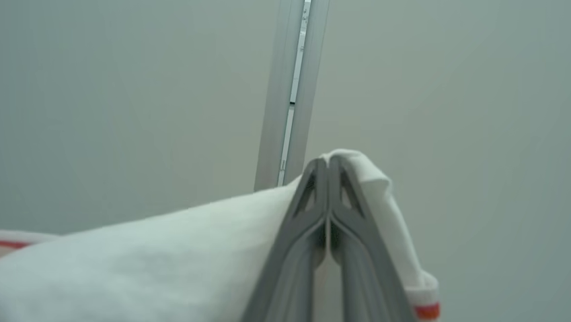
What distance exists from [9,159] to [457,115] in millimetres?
863

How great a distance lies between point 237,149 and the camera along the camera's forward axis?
59.0 centimetres

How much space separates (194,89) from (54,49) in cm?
31.2

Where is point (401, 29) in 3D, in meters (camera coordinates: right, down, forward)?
(0.188, -0.212, 0.513)

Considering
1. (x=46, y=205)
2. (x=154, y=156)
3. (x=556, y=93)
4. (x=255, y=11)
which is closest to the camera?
(x=556, y=93)

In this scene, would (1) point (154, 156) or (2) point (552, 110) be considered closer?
(2) point (552, 110)

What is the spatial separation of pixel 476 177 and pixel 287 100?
33.2 cm

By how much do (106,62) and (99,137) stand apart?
14.2cm

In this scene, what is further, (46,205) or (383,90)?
(46,205)

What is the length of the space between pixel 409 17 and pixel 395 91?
4.82 inches

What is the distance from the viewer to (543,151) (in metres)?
0.47

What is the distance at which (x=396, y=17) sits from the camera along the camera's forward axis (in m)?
0.51

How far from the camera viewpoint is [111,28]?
2.092 ft

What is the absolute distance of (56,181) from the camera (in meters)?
0.69

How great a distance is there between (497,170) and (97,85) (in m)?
0.72

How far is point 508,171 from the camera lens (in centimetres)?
48.5

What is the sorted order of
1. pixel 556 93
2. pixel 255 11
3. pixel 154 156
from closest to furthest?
1. pixel 556 93
2. pixel 255 11
3. pixel 154 156

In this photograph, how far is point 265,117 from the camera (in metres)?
0.58

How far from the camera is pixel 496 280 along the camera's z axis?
0.50 m

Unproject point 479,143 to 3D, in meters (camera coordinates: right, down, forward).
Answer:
(0.305, -0.026, 0.493)

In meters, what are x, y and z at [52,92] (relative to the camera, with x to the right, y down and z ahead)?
(-0.456, -0.135, 0.678)

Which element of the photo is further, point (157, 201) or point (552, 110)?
point (157, 201)

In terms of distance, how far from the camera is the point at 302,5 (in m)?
0.55
